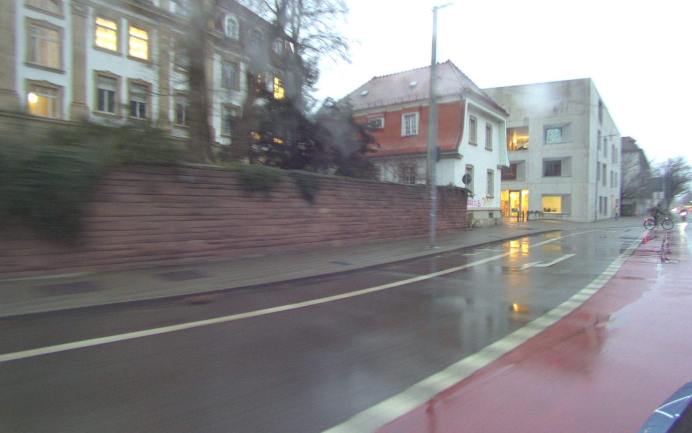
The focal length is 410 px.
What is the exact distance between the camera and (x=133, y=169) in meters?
9.11

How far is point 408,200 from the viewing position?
18.1 m

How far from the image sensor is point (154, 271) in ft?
28.9

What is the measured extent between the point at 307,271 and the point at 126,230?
414 centimetres

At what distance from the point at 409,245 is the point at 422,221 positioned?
4.45 metres

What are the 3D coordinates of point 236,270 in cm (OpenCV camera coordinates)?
(-246, 117, 915)

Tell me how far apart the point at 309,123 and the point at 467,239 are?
26.9 ft

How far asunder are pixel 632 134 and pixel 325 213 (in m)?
82.4

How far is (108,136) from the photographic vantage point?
29.3 ft

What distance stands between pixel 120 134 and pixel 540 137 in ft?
139

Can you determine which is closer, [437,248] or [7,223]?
[7,223]

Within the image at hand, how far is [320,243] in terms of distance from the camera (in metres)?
13.5

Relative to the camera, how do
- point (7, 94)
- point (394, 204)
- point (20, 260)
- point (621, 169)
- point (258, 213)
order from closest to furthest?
1. point (20, 260)
2. point (258, 213)
3. point (394, 204)
4. point (7, 94)
5. point (621, 169)

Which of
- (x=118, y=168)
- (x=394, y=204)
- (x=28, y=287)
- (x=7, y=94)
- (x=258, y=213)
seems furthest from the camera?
(x=7, y=94)

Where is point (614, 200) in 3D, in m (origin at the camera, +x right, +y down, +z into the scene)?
(35.22, -2.03, 54.07)

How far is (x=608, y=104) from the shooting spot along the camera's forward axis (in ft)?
156

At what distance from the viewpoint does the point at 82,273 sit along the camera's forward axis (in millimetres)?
8288

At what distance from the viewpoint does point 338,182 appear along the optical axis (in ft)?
46.7

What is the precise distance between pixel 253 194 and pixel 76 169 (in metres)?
4.32

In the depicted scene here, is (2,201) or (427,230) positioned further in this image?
(427,230)

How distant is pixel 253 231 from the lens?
37.5 feet

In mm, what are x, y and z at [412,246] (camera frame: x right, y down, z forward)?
(2378, 1036, 14668)

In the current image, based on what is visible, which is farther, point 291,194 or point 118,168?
point 291,194
